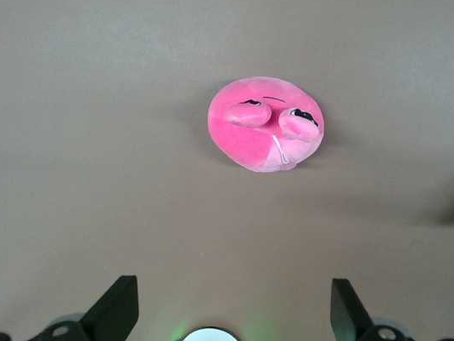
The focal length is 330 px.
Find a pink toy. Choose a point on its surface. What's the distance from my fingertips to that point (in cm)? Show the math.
Where the fingertips would meet: pixel (234, 299), depth ≈ 16.4 cm
Pink toy: pixel (265, 125), depth ≈ 45.7 cm
Forward = object depth − fingertip depth = 45.7 − 16.4 = 29.3 cm
Right of the fingertips ≈ 2.4 cm
Down from the fingertips ≈ -13.0 cm
Total distance = √(forward² + right² + down²) = √(29.3² + 2.4² + (-13.0)²) = 32.1 cm
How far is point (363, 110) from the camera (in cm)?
58.4
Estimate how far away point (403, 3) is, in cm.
53.8
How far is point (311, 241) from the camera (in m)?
0.652
